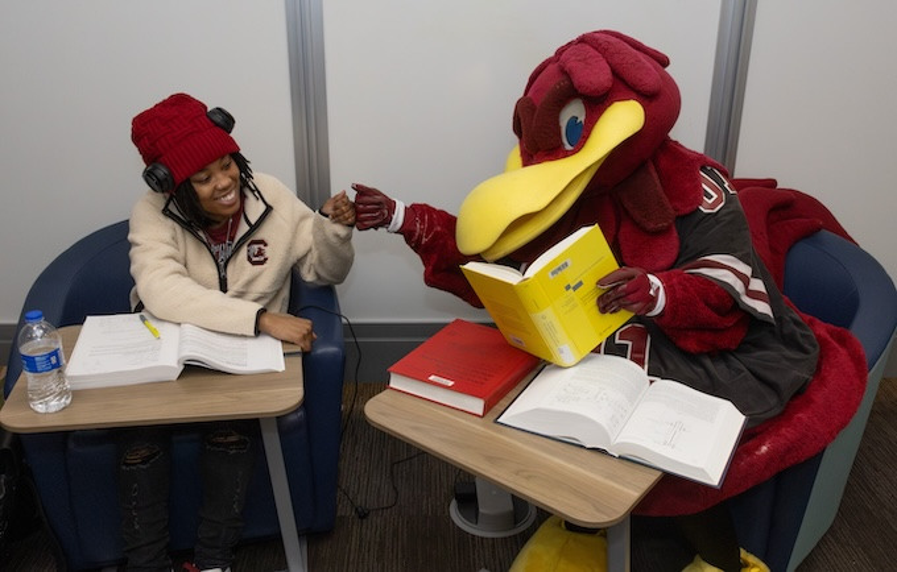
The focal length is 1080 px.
**How far does the yellow book seen at <552, 298> lie from the point of view of this shot? [feet] A rough figure will do.**
6 ft.

**Can you tell me whether the black headphones or the open textbook seen at <631, 417> is closer to the camera?**
The open textbook.

**check: width of the plastic water bottle < 0.4 ft? Answer yes or no.**
Yes.

**How much length does the red hardcover book seen at <463, 368> have? [feet] A rough figure will do.**
1 ft.

